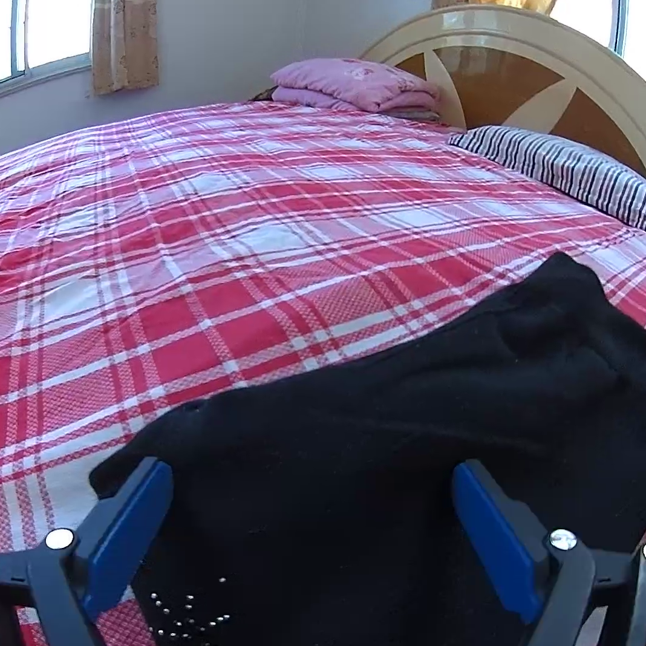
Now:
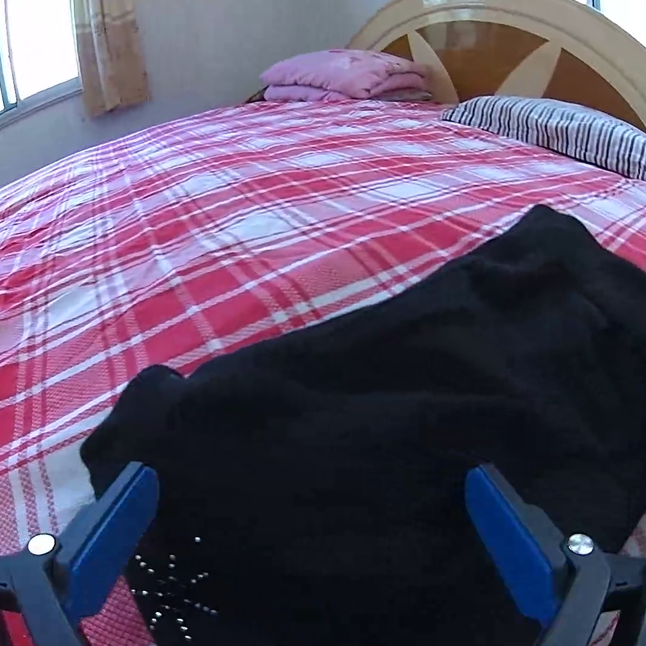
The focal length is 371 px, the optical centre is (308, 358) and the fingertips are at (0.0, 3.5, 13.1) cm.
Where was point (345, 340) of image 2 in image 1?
[368, 379]
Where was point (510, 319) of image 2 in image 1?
[524, 369]
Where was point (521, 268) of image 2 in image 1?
[539, 318]
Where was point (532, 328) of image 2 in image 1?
[544, 379]
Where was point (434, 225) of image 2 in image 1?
[448, 261]
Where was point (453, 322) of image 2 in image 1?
[471, 367]
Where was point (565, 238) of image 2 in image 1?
[582, 291]
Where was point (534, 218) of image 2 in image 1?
[553, 267]
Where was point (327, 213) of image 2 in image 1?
[341, 233]
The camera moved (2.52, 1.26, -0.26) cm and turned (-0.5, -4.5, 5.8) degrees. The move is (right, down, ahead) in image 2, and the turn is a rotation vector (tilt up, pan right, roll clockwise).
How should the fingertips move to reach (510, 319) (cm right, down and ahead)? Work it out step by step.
Same point in image 1: (524, 369)
Lens distortion: too large to triangulate
Depth by eye: about 14.2 cm
Right of the camera: about 8.7 cm
Down from the camera: about -1.7 cm
Offset = (right, down, depth) - fingertips = (8.7, -1.7, 14.2) - (0.0, 3.5, 13.1) = (8.7, -5.2, 1.1) cm
Would the fingertips close on that exact spot? no
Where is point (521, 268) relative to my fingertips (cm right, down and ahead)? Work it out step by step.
Same point in image 1: (539, 318)
Lens distortion: too large to triangulate
Depth by eye: about 15.6 cm
Right of the camera: about 10.4 cm
Down from the camera: about -4.4 cm
Offset = (right, down, depth) - fingertips = (10.4, -4.4, 15.6) - (0.0, 3.5, 13.1) = (10.4, -7.9, 2.5) cm
Would the fingertips close on that exact spot? no
